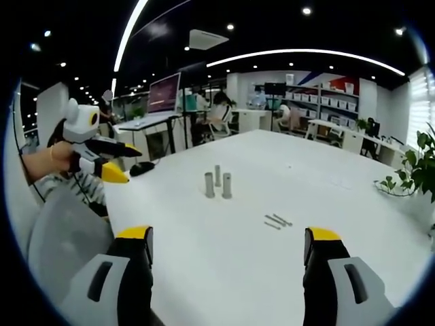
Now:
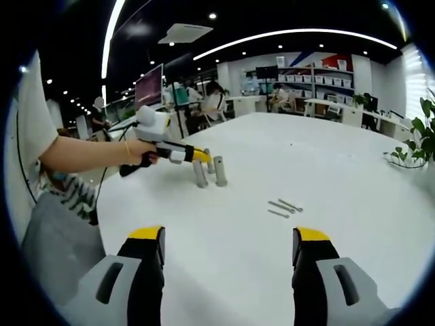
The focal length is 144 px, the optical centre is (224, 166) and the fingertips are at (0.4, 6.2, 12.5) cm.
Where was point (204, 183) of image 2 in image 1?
[211, 194]
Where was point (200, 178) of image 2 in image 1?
[209, 190]
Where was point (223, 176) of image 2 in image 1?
[229, 190]
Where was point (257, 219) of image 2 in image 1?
[255, 229]
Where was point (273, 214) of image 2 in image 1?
[269, 226]
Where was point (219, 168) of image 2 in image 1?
[227, 183]
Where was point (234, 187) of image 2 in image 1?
[238, 200]
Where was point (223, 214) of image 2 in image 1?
[227, 222]
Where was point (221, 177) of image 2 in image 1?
[227, 191]
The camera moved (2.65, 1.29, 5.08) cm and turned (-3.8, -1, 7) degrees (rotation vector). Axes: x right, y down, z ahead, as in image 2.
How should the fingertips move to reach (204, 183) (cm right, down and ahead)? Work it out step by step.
Same point in image 1: (211, 194)
Lens distortion: small
Corrected for the turn = (211, 194) rotated by (3.8, 1, -7) degrees = (217, 185)
Disparity in x = 217 - 204 = 13 px
Pixels from centre = 217 - 224 = -7 px
Depth = (focal length * move right - pixels from centre * move ahead) / disparity = (144 * 2.65 - (-7) * 5.08) / 13 = (381.6 - (-35.56)) / 13 = 417.16 / 13 = 32.1 cm
Right of the camera = (x - centre x) * depth / focal length = (204 - 224) * 32.1 / 144 = -4.5 cm
Down from the camera = (y - centre y) * depth / focal length = (183 - 166) * 32.1 / 144 = 3.8 cm
Offset = (right, down, depth) - fingertips = (-4.5, 3.8, 32.1) - (0.4, 6.2, 12.5) = (-4.9, -2.4, 19.6) cm
Between the fingers? no
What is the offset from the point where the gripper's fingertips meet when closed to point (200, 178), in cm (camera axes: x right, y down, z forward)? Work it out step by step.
Same point in image 1: (209, 190)
Lens distortion: small
Corrected for the turn = (209, 190) rotated by (3.8, 1, -7) degrees = (214, 182)
Disparity in x = 214 - 200 = 14 px
Pixels from centre = 214 - 224 = -10 px
Depth = (focal length * move right - pixels from centre * move ahead) / disparity = (144 * 2.65 - (-10) * 5.08) / 14 = (381.6 - (-50.8)) / 14 = 432.4 / 14 = 30.9 cm
Right of the camera = (x - centre x) * depth / focal length = (200 - 224) * 30.9 / 144 = -5.1 cm
Down from the camera = (y - centre y) * depth / focal length = (178 - 166) * 30.9 / 144 = 2.6 cm
Offset = (right, down, depth) - fingertips = (-5.1, 2.6, 30.9) - (0.4, 6.2, 12.5) = (-5.5, -3.6, 18.4) cm
Between the fingers? no
